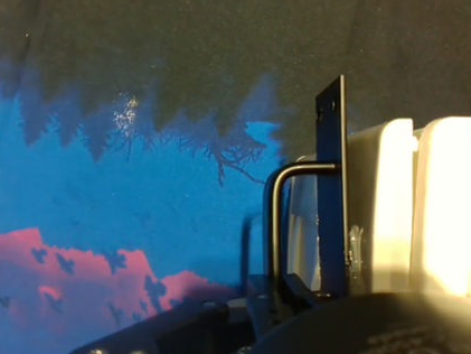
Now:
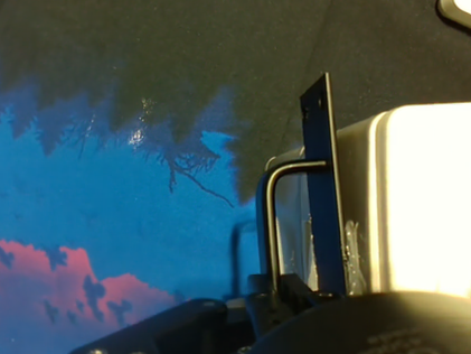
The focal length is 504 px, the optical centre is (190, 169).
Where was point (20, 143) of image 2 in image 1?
[68, 152]
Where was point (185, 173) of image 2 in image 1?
[233, 165]
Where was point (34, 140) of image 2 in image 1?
[81, 147]
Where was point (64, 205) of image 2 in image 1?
[117, 208]
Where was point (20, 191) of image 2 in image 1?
[73, 198]
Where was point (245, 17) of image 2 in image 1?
[279, 1]
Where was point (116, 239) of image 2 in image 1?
[172, 237]
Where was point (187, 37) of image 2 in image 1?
[223, 28]
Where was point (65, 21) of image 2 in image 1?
[100, 25]
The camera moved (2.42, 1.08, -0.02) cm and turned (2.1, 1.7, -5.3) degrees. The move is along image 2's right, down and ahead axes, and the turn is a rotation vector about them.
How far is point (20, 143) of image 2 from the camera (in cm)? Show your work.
Match in image 1: (68, 152)
Lens distortion: small
Corrected for the turn = (68, 152) rotated by (-2.1, -1.7, 5.3) degrees = (53, 158)
Parallax in x = 53 - 20 = 33 px
Pixels from centre = 53 - 190 = -137 px
Depth = (focal length * move right - pixels from centre * move ahead) / parallax = (504 * 2.42 - (-137) * (-0.02)) / 33 = (1219.68 - 2.74) / 33 = 1216.94 / 33 = 36.9 cm
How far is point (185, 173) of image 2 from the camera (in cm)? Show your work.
Match in image 1: (233, 165)
Lens distortion: small
Corrected for the turn = (233, 165) rotated by (-2.1, -1.7, 5.3) degrees = (217, 187)
Parallax in x = 217 - 185 = 32 px
Pixels from centre = 217 - 190 = 27 px
Depth = (focal length * move right - pixels from centre * move ahead) / parallax = (504 * 2.42 - 27 * (-0.02)) / 32 = (1219.68 - (-0.54)) / 32 = 1220.22 / 32 = 38.1 cm
